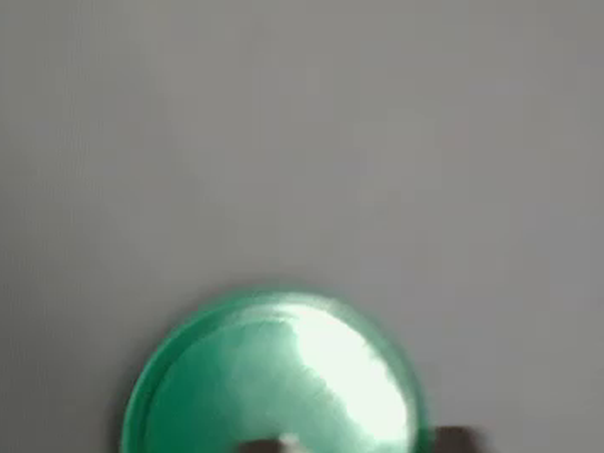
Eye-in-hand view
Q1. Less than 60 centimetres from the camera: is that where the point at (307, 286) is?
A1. Yes.

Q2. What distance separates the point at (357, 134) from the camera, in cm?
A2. 28.7 centimetres.

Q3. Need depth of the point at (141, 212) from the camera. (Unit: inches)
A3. 11.1 inches.

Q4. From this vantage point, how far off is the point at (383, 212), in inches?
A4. 11.4 inches.

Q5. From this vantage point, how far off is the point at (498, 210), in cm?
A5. 29.4 centimetres.

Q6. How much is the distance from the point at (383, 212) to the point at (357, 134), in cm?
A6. 2.3 centimetres.

